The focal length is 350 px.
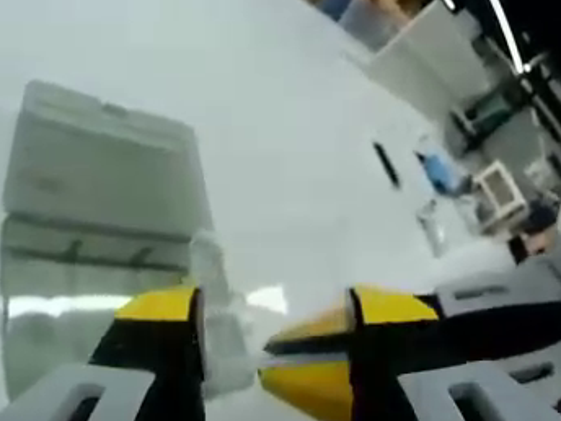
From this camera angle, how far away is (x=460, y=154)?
157.8 cm

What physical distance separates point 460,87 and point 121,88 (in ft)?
4.82

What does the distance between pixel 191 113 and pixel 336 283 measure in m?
0.27

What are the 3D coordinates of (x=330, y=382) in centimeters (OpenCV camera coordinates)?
(1.6, 5.6, 10.1)

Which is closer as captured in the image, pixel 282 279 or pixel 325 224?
pixel 282 279

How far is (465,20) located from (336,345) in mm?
5846

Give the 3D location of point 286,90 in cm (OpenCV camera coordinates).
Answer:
(1.1, -21.3, 59.2)

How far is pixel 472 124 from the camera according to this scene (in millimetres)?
1770

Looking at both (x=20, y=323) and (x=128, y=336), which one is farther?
(x=20, y=323)

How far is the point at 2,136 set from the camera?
21.0 cm

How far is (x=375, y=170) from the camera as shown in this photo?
688mm

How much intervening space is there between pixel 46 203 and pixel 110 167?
0.07 metres

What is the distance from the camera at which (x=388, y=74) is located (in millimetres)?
1133

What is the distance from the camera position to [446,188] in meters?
0.98

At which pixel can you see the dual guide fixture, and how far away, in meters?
[103, 193], 0.238 meters

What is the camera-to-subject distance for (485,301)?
12.0 centimetres

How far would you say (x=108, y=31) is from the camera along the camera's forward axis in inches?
13.66

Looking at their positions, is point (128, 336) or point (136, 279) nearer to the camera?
point (128, 336)
